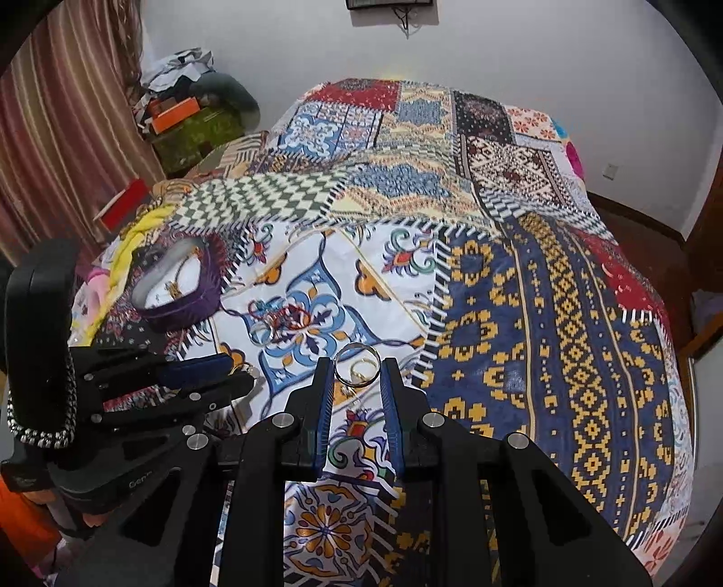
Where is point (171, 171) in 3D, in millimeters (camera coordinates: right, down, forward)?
(-1183, -835, 1413)

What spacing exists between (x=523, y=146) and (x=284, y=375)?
0.645m

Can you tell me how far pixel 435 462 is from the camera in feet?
0.210

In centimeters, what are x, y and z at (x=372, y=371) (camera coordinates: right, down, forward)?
(1.4, 5.0, 18.6)

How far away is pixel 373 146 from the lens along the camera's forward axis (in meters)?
0.518

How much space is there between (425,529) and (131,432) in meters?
0.145

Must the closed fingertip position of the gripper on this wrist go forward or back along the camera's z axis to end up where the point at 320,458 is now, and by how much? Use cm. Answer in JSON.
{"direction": "back", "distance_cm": 6.0}

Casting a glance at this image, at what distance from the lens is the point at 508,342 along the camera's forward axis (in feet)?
0.469

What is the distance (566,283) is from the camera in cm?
15.6

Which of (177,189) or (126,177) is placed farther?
(126,177)

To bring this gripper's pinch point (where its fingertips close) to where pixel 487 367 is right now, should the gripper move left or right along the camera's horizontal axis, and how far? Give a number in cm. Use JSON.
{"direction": "right", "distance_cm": 7.4}

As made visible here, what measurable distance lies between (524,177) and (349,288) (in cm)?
44.7

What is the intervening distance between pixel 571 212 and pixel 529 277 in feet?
1.060

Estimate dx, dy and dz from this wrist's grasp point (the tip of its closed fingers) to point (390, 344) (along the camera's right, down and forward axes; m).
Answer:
(0.027, -0.003, 0.068)

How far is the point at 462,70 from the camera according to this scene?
928mm

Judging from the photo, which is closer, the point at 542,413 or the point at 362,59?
the point at 542,413

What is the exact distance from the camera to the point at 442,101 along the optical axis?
1.779 ft

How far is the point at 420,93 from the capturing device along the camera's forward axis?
0.573m

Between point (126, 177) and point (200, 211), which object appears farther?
point (126, 177)

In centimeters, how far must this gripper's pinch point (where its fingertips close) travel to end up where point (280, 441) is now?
6.3

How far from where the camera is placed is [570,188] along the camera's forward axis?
39.0cm

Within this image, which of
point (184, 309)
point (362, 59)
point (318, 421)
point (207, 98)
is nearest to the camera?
point (318, 421)

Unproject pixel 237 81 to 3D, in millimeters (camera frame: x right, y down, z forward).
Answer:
(-665, -1255, 1151)

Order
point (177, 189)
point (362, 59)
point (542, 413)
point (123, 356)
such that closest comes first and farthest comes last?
point (542, 413), point (123, 356), point (177, 189), point (362, 59)

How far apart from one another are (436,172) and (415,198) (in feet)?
0.415

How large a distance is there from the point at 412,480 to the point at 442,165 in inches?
17.47

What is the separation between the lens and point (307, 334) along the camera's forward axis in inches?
8.50
